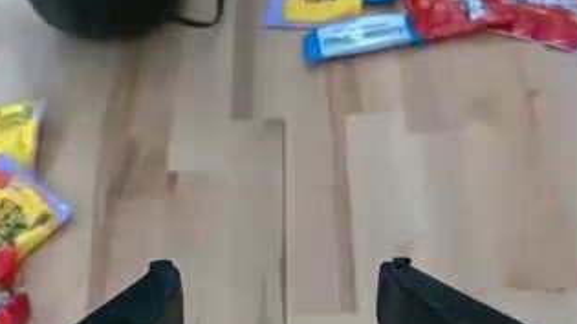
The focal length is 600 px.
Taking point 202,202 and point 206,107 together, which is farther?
point 206,107

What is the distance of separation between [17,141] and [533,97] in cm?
38.8

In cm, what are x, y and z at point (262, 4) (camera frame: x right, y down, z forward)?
(-2.4, -13.8, 52.8)

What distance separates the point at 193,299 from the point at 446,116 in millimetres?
223

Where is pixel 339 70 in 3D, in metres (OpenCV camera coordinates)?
(0.039, -0.072, 0.477)

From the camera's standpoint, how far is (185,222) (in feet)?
1.33

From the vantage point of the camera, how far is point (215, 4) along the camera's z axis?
0.53 m

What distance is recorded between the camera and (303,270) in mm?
381

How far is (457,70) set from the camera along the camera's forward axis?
470 mm

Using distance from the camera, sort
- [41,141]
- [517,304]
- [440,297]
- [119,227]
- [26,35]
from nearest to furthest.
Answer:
1. [440,297]
2. [517,304]
3. [119,227]
4. [41,141]
5. [26,35]

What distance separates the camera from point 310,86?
470 mm

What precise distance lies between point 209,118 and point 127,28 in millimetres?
115

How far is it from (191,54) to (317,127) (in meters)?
0.13

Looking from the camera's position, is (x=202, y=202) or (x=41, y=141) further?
(x=41, y=141)

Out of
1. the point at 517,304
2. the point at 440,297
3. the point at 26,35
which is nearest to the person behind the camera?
the point at 440,297

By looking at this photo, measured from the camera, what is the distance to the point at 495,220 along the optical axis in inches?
15.49

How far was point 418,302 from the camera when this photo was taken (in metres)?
0.09

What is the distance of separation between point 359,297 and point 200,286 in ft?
0.33

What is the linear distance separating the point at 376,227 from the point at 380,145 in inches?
2.63

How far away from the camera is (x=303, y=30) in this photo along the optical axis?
1.660 ft

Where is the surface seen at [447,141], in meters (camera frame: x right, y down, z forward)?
(0.110, -0.014, 0.431)

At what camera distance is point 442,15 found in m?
0.49

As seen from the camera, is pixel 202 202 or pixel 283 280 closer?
pixel 283 280
